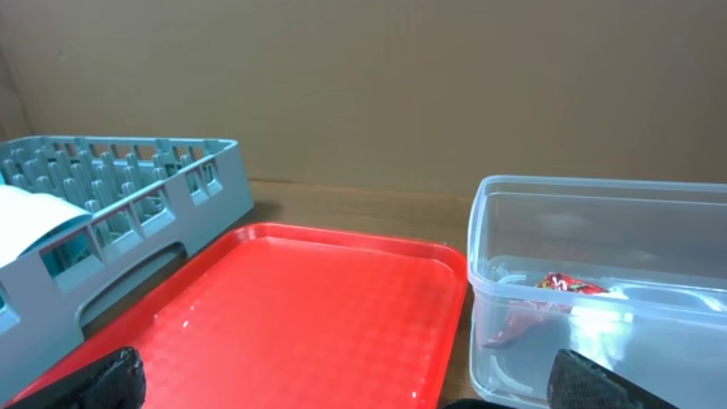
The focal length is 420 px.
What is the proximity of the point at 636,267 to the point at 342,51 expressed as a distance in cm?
44.1

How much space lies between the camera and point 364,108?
2.035ft

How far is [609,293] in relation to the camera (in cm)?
38.7

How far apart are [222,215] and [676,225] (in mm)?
503

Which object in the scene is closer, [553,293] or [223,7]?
[553,293]

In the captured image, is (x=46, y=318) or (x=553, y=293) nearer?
(x=553, y=293)

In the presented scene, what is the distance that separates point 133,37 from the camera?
2.290 feet

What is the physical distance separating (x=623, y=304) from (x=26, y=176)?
84.1cm

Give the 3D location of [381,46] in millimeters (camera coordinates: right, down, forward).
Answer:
(23, -214, 577)

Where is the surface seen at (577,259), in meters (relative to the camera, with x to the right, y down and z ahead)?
(0.206, 0.053, 0.412)

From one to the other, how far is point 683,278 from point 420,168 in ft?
1.115

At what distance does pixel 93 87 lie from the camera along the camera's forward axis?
77.5cm

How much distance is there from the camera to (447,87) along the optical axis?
0.571 meters

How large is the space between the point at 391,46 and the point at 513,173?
24.1 cm

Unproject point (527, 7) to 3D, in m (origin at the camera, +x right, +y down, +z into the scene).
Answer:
(0.191, -0.231, 0.505)

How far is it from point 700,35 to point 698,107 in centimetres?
7.7

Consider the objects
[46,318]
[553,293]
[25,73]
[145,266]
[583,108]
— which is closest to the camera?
[553,293]

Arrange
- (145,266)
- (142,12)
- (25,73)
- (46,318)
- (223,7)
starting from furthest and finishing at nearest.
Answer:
(25,73) > (142,12) > (223,7) > (145,266) > (46,318)

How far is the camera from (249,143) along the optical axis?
71.1cm

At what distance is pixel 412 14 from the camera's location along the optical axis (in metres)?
0.548

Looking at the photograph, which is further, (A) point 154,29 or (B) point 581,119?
(A) point 154,29

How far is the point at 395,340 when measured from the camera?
35.6cm

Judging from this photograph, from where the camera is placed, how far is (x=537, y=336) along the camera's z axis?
0.260 m
